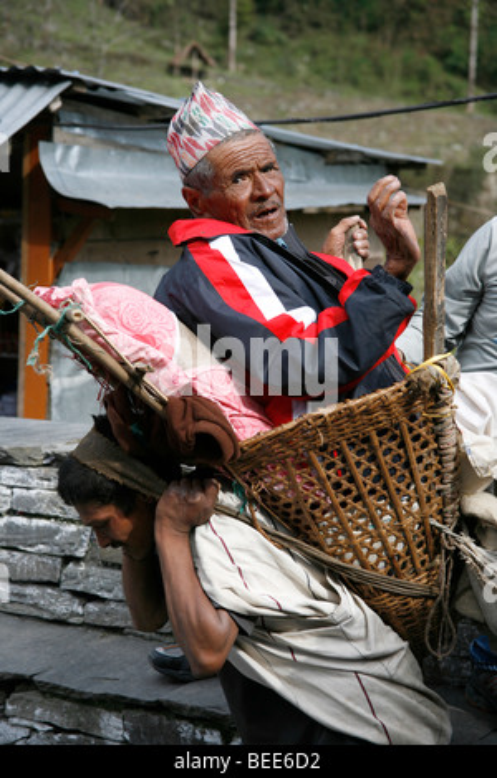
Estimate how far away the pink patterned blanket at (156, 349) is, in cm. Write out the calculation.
Edge pixels: (74, 279), (266, 431)
Real size: about 32.4 cm
Apparent size = sqrt((266 - 74)^2 + (431 - 279)^2) = 245 px
Focal length: about 2480 px
Depth = focal length * real size / apparent size = 2480 * 32.4 / 245 = 328.0 cm
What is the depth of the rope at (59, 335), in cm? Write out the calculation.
Edge pixels: (27, 362), (90, 363)
Real size: about 8.2 cm
Apparent size = sqrt((90 - 27)^2 + (363 - 362)^2) = 63 px
Depth = focal length * real size / apparent size = 2480 * 8.2 / 63 = 322.8 cm
